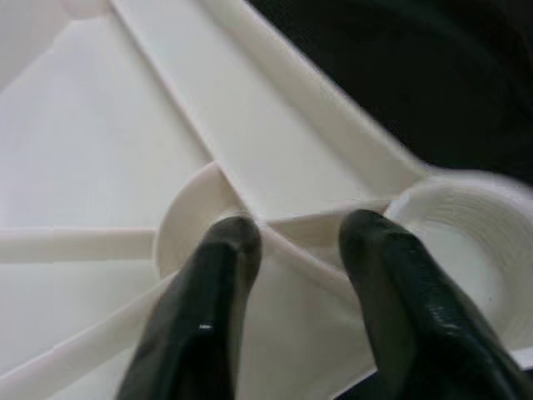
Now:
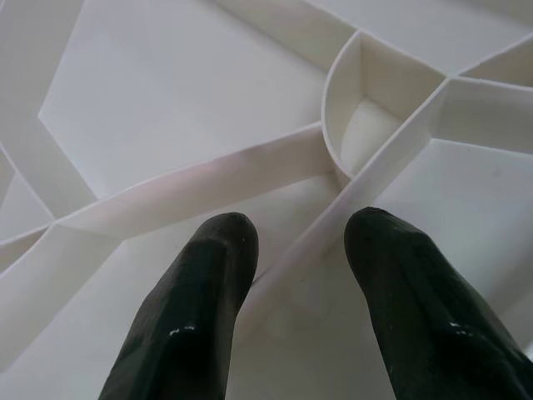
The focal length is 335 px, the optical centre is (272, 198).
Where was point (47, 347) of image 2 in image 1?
out of view
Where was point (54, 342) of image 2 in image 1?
out of view
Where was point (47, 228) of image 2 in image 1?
out of view
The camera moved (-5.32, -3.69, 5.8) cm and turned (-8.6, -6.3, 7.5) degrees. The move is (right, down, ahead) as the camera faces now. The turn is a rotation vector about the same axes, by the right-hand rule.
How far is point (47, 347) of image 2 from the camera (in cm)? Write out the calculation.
In image 1: out of view, so can't triangulate
Depth by eye ~ 13.9 cm
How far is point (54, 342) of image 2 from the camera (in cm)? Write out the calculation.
In image 1: out of view, so can't triangulate
Depth by eye ~ 14.0 cm
